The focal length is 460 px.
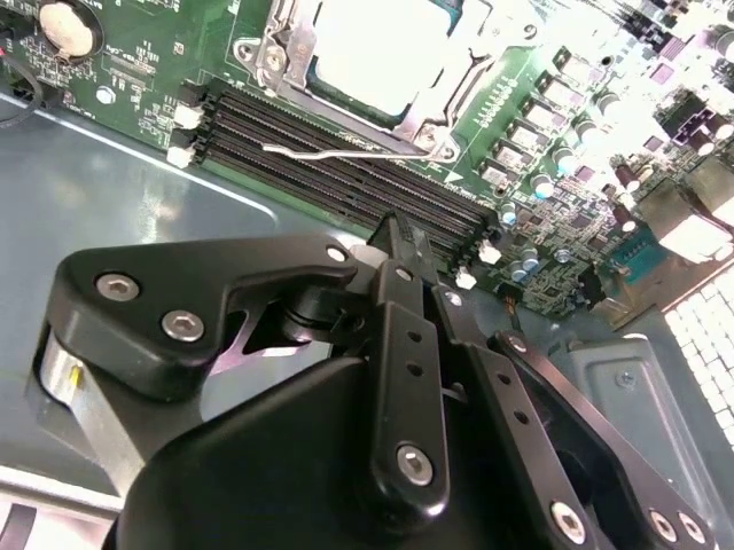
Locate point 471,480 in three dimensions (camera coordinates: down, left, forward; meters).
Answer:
(0.035, -0.018, 0.076)

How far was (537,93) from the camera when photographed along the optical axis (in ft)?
0.60

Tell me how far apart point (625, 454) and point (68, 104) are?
0.822ft

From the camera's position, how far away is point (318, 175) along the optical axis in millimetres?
217

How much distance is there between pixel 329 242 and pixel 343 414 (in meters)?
0.05

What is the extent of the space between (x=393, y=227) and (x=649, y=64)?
11.9cm

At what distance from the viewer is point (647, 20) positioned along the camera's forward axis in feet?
0.51

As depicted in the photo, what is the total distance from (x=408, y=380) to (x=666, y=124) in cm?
17.4

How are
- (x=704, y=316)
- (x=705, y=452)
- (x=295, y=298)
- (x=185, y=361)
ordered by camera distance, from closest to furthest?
(x=185, y=361) < (x=295, y=298) < (x=705, y=452) < (x=704, y=316)

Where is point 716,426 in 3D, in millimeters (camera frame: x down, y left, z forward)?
(58, -130, 167)

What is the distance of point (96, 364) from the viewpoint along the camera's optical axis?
0.07 metres

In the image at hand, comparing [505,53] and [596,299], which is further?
[596,299]

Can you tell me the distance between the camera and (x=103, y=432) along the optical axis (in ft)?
0.23

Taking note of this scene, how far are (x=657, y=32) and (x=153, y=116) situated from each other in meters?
0.20

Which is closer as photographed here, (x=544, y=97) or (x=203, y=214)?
(x=544, y=97)

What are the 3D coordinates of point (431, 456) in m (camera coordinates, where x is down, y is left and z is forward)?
(0.027, -0.010, 0.067)

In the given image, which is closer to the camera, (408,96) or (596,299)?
(408,96)

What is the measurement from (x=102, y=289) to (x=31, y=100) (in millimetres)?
182

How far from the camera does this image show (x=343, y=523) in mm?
60

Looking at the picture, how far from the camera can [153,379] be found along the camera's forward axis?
6.9 centimetres

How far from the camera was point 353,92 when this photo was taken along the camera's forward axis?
181 millimetres

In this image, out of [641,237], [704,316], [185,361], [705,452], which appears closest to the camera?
[185,361]

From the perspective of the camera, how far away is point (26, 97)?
198 millimetres
